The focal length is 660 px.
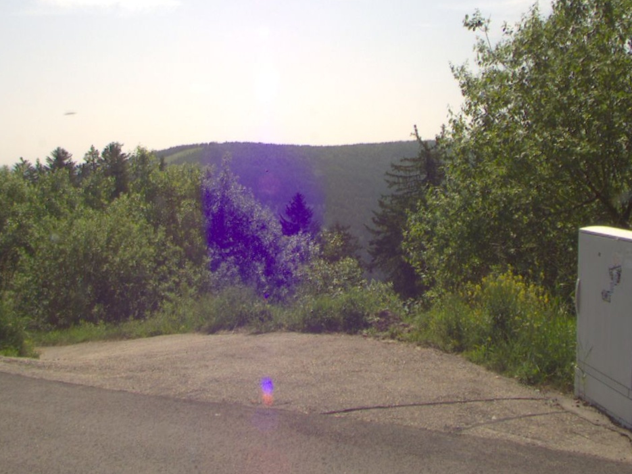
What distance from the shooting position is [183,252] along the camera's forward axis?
56.2 ft

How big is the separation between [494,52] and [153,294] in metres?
9.07

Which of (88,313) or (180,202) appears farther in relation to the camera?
(180,202)

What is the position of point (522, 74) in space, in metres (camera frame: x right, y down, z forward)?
(2.99, -2.30, 9.88)

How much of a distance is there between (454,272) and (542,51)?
5843 mm

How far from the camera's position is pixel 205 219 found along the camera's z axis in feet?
61.7

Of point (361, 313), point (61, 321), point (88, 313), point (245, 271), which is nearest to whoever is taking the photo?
point (361, 313)

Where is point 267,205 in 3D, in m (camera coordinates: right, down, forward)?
(-1.56, -0.96, 20.69)

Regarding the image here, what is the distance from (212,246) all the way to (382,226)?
1710 inches

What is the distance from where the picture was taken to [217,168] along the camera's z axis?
19.6 metres

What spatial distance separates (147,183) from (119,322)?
14.5 feet

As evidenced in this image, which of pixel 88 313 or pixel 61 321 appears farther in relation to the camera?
pixel 88 313

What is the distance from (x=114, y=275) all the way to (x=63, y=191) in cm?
901

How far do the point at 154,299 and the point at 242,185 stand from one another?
4204 millimetres

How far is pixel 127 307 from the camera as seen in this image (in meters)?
15.1

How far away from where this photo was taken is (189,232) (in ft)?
67.6

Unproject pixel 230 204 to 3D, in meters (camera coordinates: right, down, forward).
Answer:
(-2.60, -0.93, 19.71)

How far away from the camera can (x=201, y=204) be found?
19.7 m

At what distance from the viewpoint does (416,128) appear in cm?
6110

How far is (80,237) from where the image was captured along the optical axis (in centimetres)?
1454

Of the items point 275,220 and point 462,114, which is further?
point 275,220

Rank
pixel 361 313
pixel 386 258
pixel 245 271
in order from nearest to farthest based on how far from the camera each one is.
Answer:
pixel 361 313 → pixel 245 271 → pixel 386 258

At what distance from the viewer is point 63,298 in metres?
14.5
